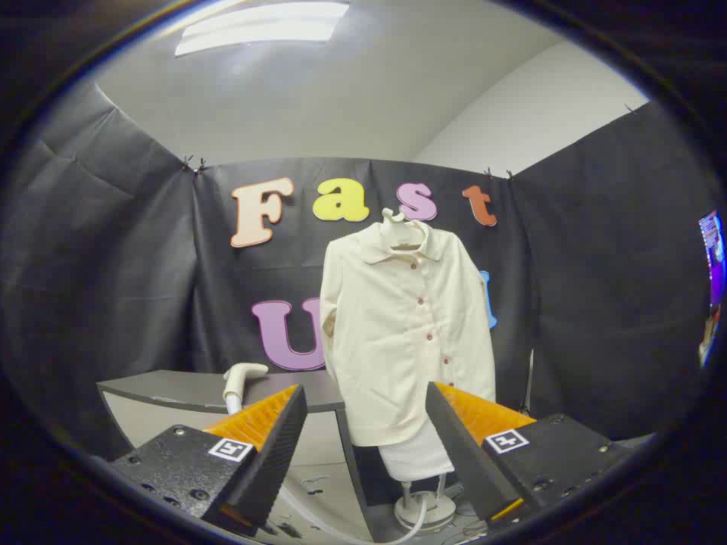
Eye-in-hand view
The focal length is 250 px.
Is the grey tabletop at (x=179, y=390) at a shallower depth than the spot at pixel (x=297, y=226)? Return a boolean. true
which of the spot at pixel (x=220, y=386) and the spot at pixel (x=316, y=167) does the camera see from farther away spot at pixel (x=316, y=167)
please estimate depth for the cream shirt at (x=403, y=334)
Measure in centimeters. Digits only. 58.5
Are the camera and the spot at pixel (x=490, y=193) separated by more than 200 centimeters? Return a boolean. false
I want to know how far the white form at (x=416, y=457) is from the camera. Measure in centimeters. Digits only. 42.5
Where along the depth axis is the spot at pixel (x=432, y=185), counting from the camera? Measure in centimeters. Digits only. 120.7
Where along the depth axis is the spot at pixel (x=350, y=243), counting from the camera? Measure in centimeters. Digits only. 65.5
